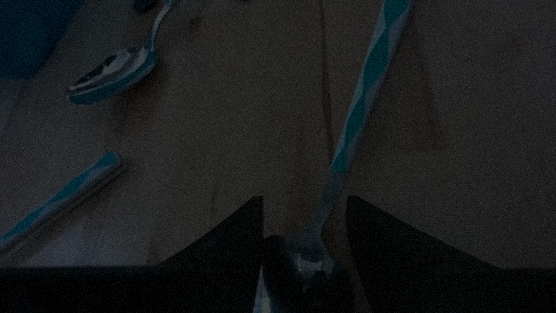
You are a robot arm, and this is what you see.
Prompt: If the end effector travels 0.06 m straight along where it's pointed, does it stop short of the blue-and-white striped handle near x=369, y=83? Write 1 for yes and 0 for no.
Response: 0

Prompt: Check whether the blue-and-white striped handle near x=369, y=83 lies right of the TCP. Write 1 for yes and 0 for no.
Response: 1

